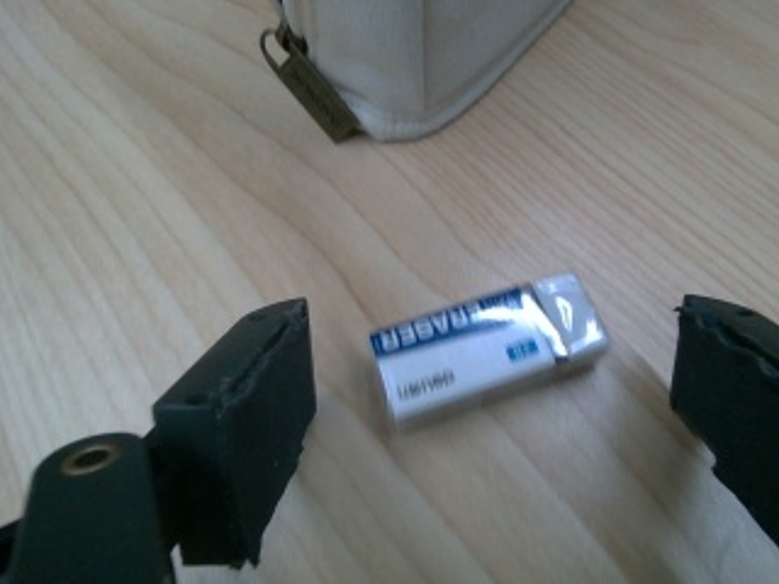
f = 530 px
<question>How much is the width of the eraser (cm)? Roughly is fine. Don't use digits.</question>
<answer>two centimetres</answer>
<question>How long is the eraser in reality (cm)? Roughly is fine. Don't use digits.</question>
<answer>four centimetres</answer>
